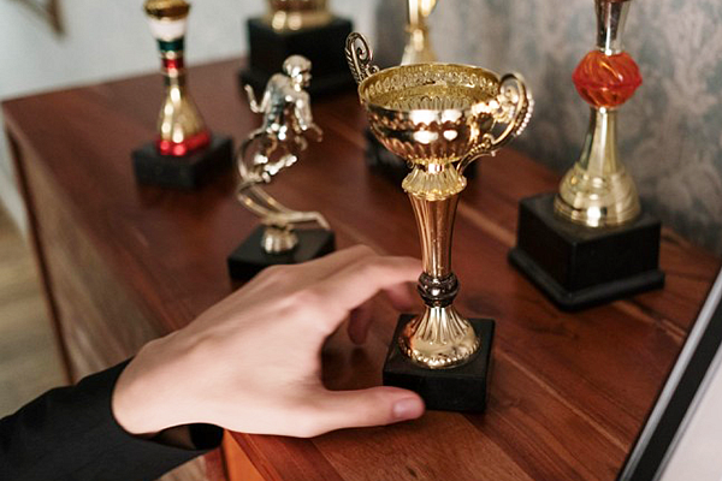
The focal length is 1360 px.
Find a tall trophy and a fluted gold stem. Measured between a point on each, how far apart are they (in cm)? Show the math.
Tall trophy: pixel (433, 189), depth: about 67.1 cm
Fluted gold stem: pixel (437, 290), depth: about 70.2 cm
Difference in the image plane: about 5.1 cm
Depth difference = 70.2 - 67.1 = 3.1 cm
Straight-line distance = sqrt(difference in the image plane^2 + depth difference^2) = sqrt(5.1^2 + 3.1^2) = 6.0 cm
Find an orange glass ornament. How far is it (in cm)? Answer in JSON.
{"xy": [607, 78], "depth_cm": 76.0}
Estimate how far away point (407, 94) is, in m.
0.691
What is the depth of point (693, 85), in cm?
85.0
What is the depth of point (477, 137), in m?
0.644
